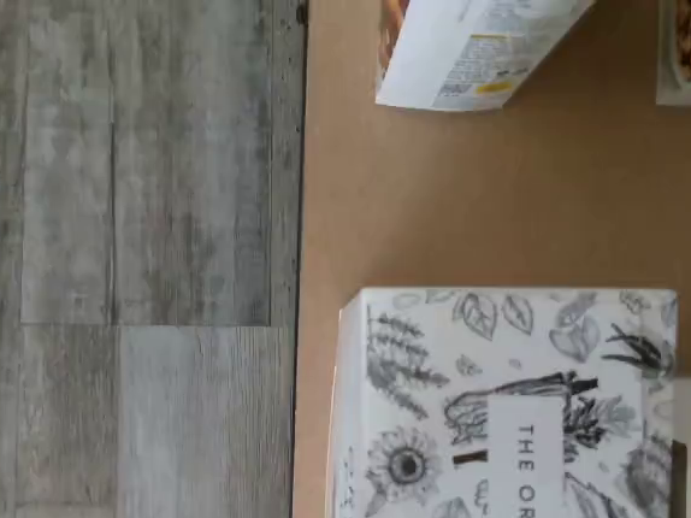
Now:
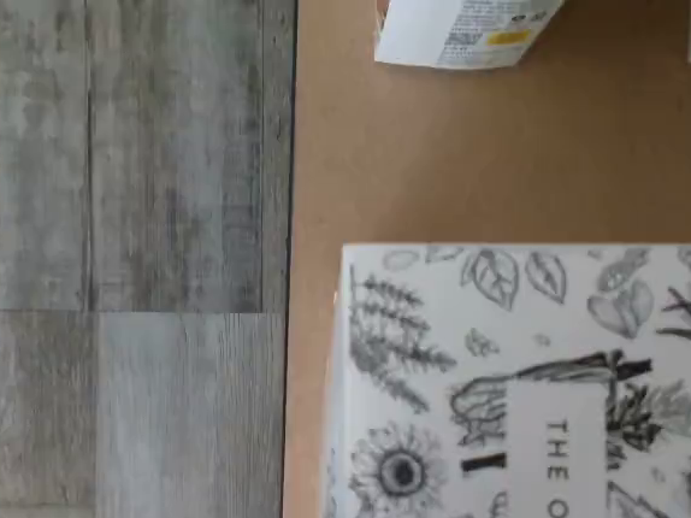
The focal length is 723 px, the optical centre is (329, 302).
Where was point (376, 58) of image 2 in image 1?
[377, 101]
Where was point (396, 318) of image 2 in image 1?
[403, 346]
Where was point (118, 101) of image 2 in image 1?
[139, 133]
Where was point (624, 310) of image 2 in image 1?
[577, 340]
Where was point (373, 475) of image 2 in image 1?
[385, 467]
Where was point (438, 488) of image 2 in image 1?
[435, 477]
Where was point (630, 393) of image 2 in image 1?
[581, 404]
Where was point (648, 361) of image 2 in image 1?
[595, 380]
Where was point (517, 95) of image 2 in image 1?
[502, 135]
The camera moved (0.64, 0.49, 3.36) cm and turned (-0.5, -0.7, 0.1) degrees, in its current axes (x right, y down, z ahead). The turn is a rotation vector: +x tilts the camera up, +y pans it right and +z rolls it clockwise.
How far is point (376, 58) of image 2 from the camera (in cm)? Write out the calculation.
Match in image 1: (377, 101)
Lens distortion: small
With the camera's turn undone = (377, 101) rotated by (0.5, 0.7, -0.1) degrees = (386, 94)
Parallax in y = 94 - 58 = 36 px
Pixels from centre = 94 - 302 = -208 px
Depth = (focal length * move down - pixels from centre * move ahead) / parallax = (723 * 0.49 - (-208) * 3.36) / 36 = (354.27 - (-698.88)) / 36 = 1053.15 / 36 = 29.3 cm
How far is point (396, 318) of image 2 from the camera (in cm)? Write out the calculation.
Match in image 1: (403, 346)
Lens distortion: small
With the camera's turn undone = (403, 346) rotated by (0.5, 0.7, -0.1) degrees = (412, 340)
Parallax in y = 340 - 318 = 22 px
Pixels from centre = 340 - 302 = 38 px
Depth = (focal length * move down - pixels from centre * move ahead) / parallax = (723 * 0.49 - 38 * 3.36) / 22 = (354.27 - 127.68) / 22 = 226.59 / 22 = 10.3 cm
